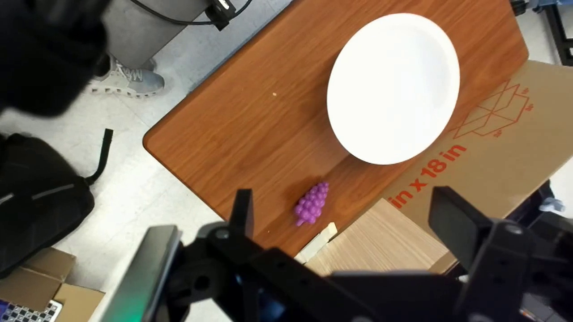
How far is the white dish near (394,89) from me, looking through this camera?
approximately 53.3 cm
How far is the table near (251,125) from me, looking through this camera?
approximately 49.7 cm
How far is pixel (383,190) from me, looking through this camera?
approximately 60.9 cm
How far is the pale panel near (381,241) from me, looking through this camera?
approximately 54.1 cm
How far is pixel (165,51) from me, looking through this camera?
approximately 105.9 cm
